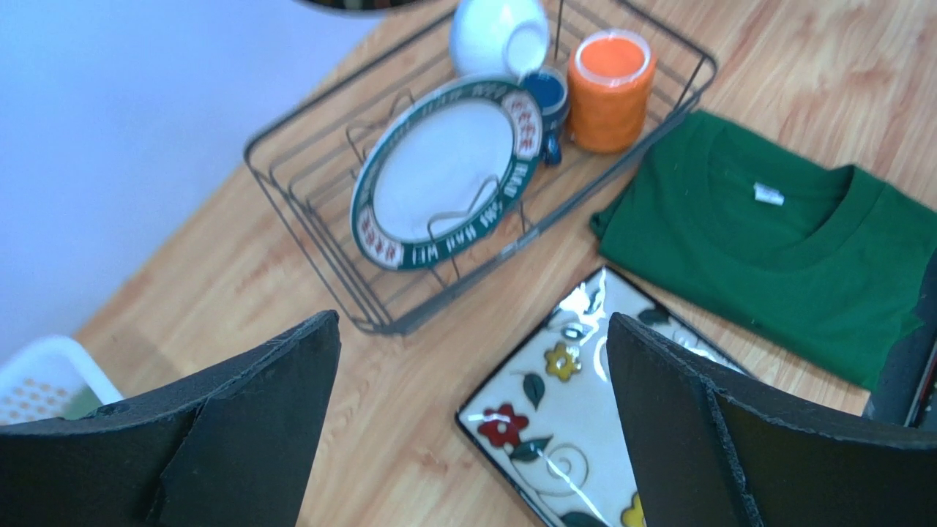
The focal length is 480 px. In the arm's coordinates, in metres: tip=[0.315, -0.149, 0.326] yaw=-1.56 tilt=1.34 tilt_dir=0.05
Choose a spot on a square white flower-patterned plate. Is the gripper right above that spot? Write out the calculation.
Square white flower-patterned plate: at (538, 419)
Spot straight below the gripper: (530, 443)
Gap right in the image ~ 0.007 m
Gap up in the image ~ 0.020 m
Image right, in the arm's axes = (cos(yaw), sin(yaw)) = (cos(-1.56), sin(-1.56)) = (0.011, -1.000)
Image up, in the arm's axes = (-sin(yaw), cos(yaw)) = (1.000, 0.011)
Move = gap right * image right + gap up * image up = 0.007 * (0.011, -1.000) + 0.020 * (1.000, 0.011) = (0.020, -0.007) m
Target = tip + move = (0.315, -0.149) + (0.020, -0.007) = (0.335, -0.156) m
Distance to move = sqrt(0.020**2 + (-0.007)**2) = 0.021 m
Lined up (within 0.02 m)? 0.021 >= 0.02, so no
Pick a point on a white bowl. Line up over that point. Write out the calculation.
White bowl: at (499, 35)
Spot straight below the gripper: (530, 443)
Gap right in the image ~ -0.010 m
Gap up in the image ~ 0.387 m
Image right, in the arm's axes = (cos(yaw), sin(yaw)) = (cos(-1.56), sin(-1.56)) = (0.011, -1.000)
Image up, in the arm's axes = (-sin(yaw), cos(yaw)) = (1.000, 0.011)
Move = gap right * image right + gap up * image up = -0.010 * (0.011, -1.000) + 0.387 * (1.000, 0.011) = (0.387, 0.014) m
Target = tip + move = (0.315, -0.149) + (0.387, 0.014) = (0.702, -0.135) m
Distance to move = sqrt(0.387**2 + 0.014**2) = 0.387 m
Lined up before moving (within 0.02 m)? 0.387 >= 0.02, so no
